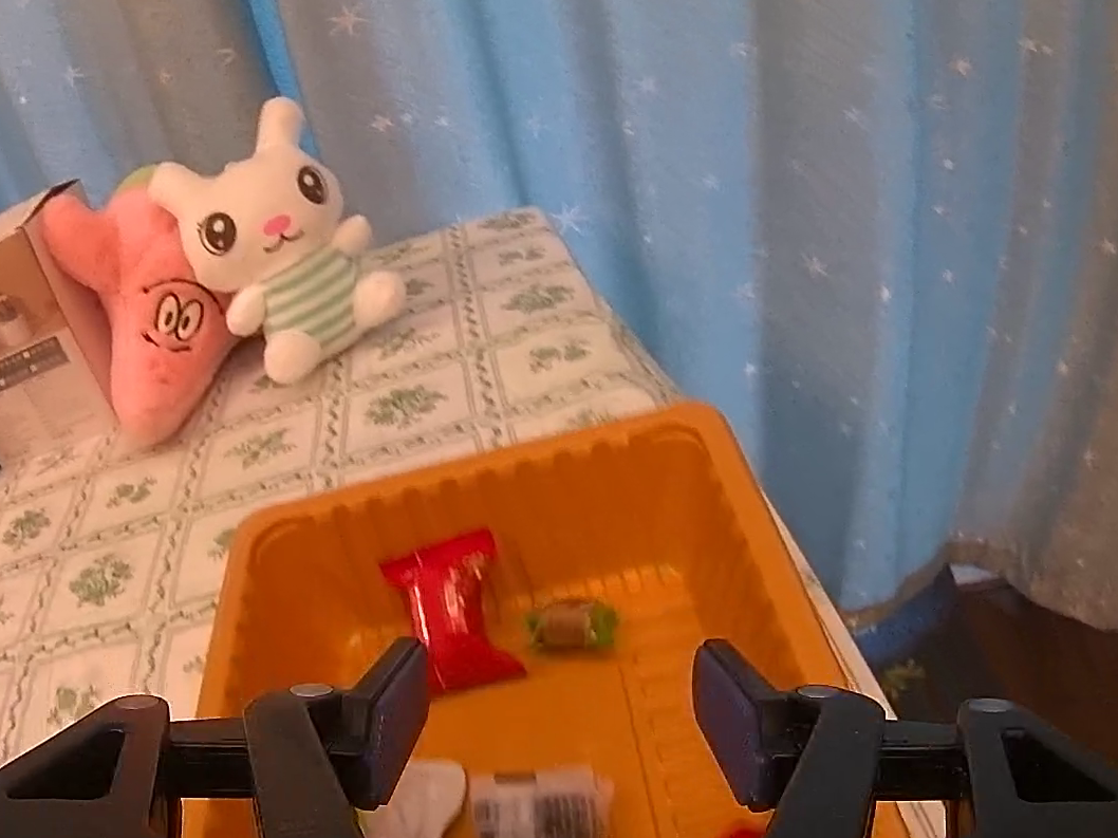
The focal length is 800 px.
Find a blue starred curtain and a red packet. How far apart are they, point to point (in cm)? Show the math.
Blue starred curtain: pixel (776, 107), depth ≈ 68.6 cm
Red packet: pixel (451, 609), depth ≈ 31.7 cm
Gap across the image ≈ 47.4 cm
Depth gap = 68.6 − 31.7 = 36.9 cm
Total distance = √(gap across the image² + depth gap²) = √(47.4² + 36.9²) = 60.1 cm
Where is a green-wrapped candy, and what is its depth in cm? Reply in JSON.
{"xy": [570, 627], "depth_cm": 32.4}
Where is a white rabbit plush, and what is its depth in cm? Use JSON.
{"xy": [277, 244], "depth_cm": 50.3}
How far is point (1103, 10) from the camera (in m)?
0.57
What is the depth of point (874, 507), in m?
0.97
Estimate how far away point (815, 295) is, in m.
0.80
